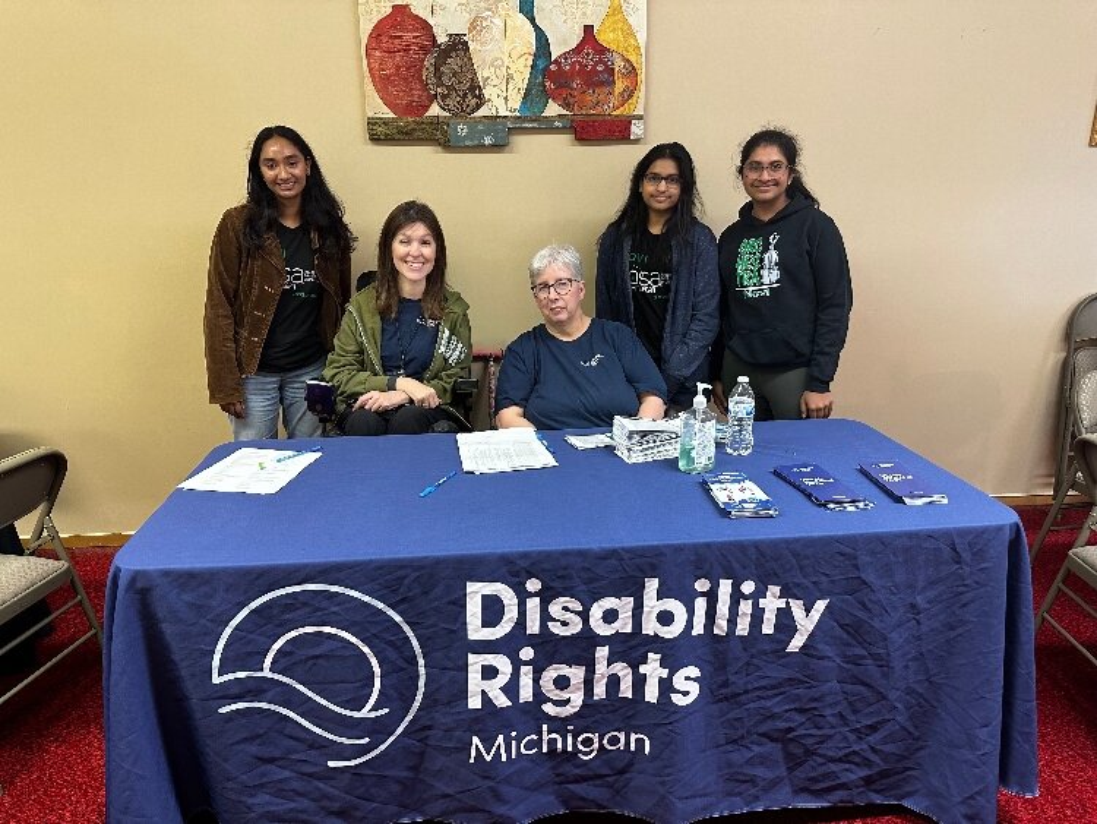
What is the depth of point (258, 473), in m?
1.73
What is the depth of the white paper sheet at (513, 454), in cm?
183.1
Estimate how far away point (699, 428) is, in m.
1.68
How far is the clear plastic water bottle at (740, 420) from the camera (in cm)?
182.6
